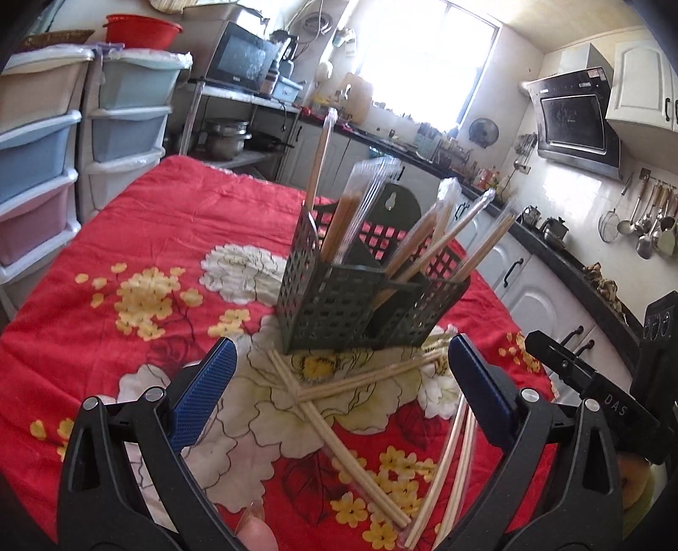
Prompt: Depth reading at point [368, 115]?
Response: 212.4 cm.

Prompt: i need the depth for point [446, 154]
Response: 206.5 cm.

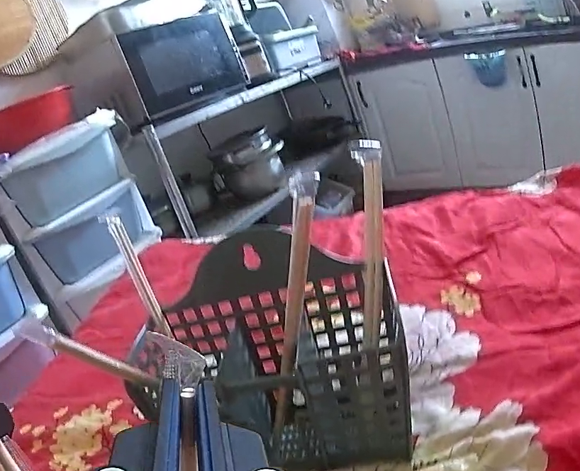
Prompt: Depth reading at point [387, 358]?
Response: 23.2 cm.

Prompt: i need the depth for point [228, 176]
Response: 145.0 cm.

